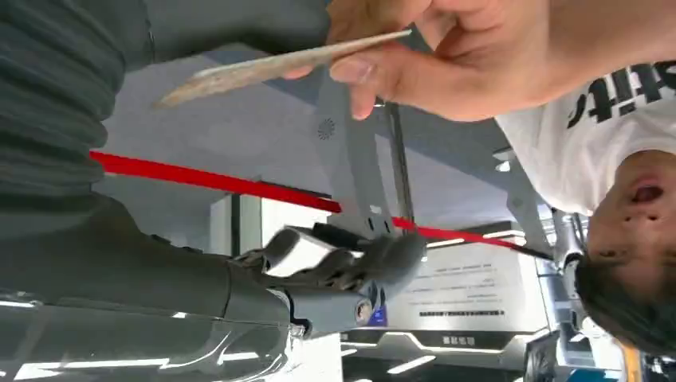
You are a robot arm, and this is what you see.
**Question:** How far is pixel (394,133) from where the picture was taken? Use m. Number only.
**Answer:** 1.897

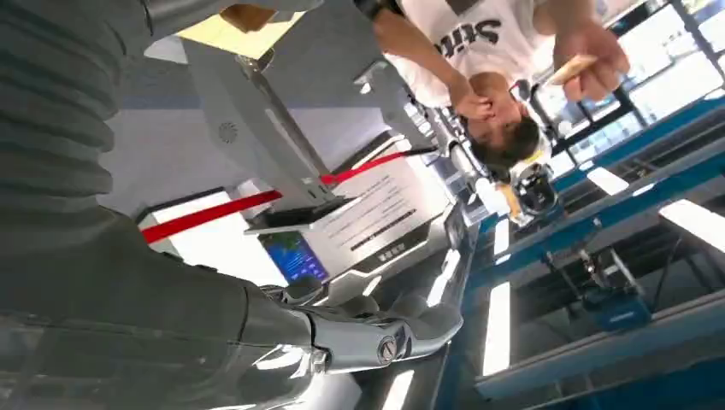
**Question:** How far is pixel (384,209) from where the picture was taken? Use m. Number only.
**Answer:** 8.108

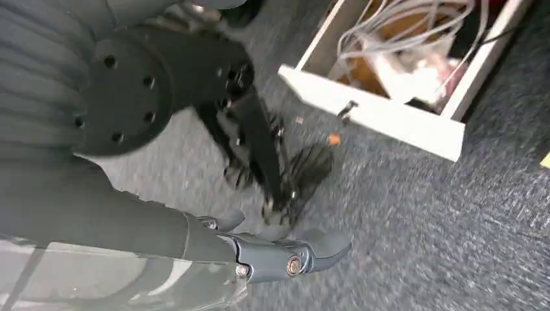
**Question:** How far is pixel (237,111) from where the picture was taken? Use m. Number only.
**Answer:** 0.393

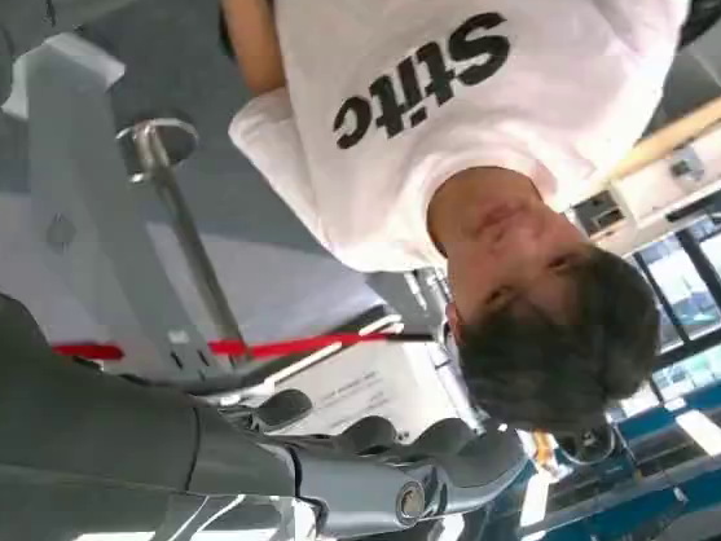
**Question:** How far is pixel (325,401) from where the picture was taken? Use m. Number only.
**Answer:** 7.776

